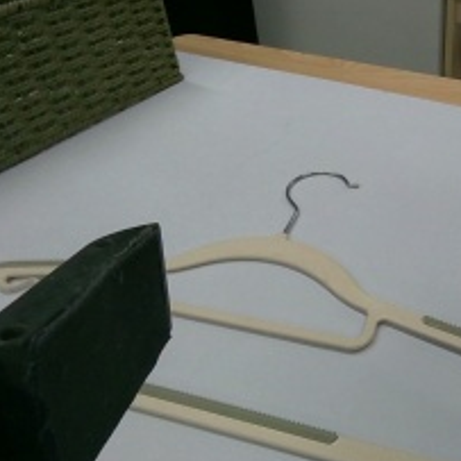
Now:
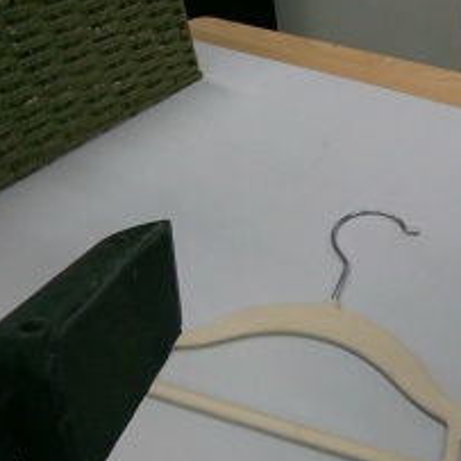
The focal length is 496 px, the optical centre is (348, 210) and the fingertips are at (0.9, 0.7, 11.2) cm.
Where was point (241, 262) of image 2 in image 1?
[210, 212]
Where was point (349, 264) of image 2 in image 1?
[299, 210]
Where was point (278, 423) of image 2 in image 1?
[232, 318]
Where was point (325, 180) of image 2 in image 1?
[285, 151]
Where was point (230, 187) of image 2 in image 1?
[204, 160]
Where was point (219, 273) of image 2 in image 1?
[191, 221]
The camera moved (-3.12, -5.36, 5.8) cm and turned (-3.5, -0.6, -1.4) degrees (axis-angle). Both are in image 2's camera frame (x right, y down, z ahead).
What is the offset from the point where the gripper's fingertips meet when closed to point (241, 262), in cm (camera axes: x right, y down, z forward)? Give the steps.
In image 1: (210, 212)
Lens distortion: small
With the camera's turn undone = (210, 212) rotated by (3.5, 0.6, 1.4) degrees = (216, 178)
Disparity in y = 178 - 262 = -84 px
Pixels from centre = 178 - 210 = -32 px
Depth = (focal length * move down - pixels from centre * move ahead) / disparity = (496 * (-5.36) - (-32) * 5.8) / (-84) = (-2658.56 - (-185.6)) / (-84) = -2472.96 / (-84) = 29.4 cm
Right of the camera = (x - centre x) * depth / focal length = (241 - 348) * 29.4 / 496 = -6.3 cm
Down from the camera = (y - centre y) * depth / focal length = (262 - 210) * 29.4 / 496 = 3.1 cm
Offset = (right, down, depth) - fingertips = (-6.3, 3.1, 29.4) - (0.9, 0.7, 11.2) = (-7.2, 2.4, 18.2) cm
Between the fingers? no
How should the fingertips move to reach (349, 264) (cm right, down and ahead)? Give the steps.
In image 1: (299, 210)
Lens distortion: small
With the camera's turn undone = (299, 210) rotated by (3.5, 0.6, 1.4) degrees = (305, 179)
Disparity in y = 179 - 264 = -85 px
Pixels from centre = 179 - 210 = -31 px
Depth = (focal length * move down - pixels from centre * move ahead) / disparity = (496 * (-5.36) - (-31) * 5.8) / (-85) = (-2658.56 - (-179.8)) / (-85) = -2478.76 / (-85) = 29.2 cm
Right of the camera = (x - centre x) * depth / focal length = (349 - 348) * 29.2 / 496 = 0.1 cm
Down from the camera = (y - centre y) * depth / focal length = (264 - 210) * 29.2 / 496 = 3.2 cm
Offset = (right, down, depth) - fingertips = (0.1, 3.2, 29.2) - (0.9, 0.7, 11.2) = (-0.8, 2.5, 18.0) cm
Between the fingers? no
